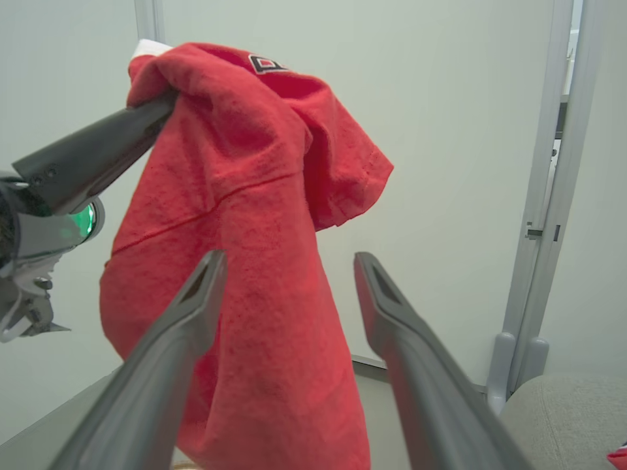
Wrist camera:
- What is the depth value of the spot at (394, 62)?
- Approximately 0.720 metres.
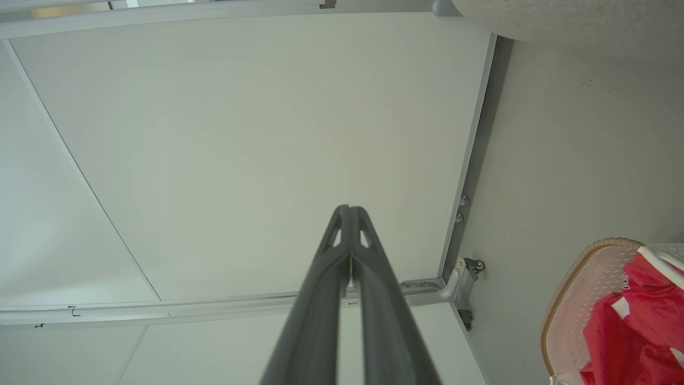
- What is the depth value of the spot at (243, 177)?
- Approximately 0.804 metres.
